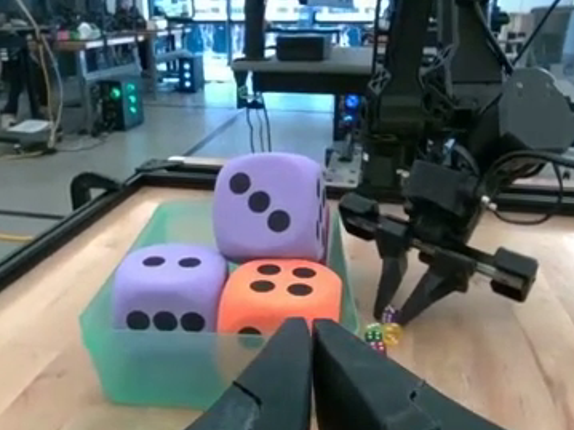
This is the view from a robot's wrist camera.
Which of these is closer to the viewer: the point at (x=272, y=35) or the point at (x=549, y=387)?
The point at (x=549, y=387)

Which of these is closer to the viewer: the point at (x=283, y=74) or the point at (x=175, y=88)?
The point at (x=283, y=74)

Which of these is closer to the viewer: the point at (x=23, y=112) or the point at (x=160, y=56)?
The point at (x=23, y=112)

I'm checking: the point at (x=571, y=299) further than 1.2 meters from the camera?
No

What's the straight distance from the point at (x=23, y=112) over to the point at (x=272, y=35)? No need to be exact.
About 4.0 meters

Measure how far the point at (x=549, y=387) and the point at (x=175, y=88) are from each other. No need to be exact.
About 5.6 meters

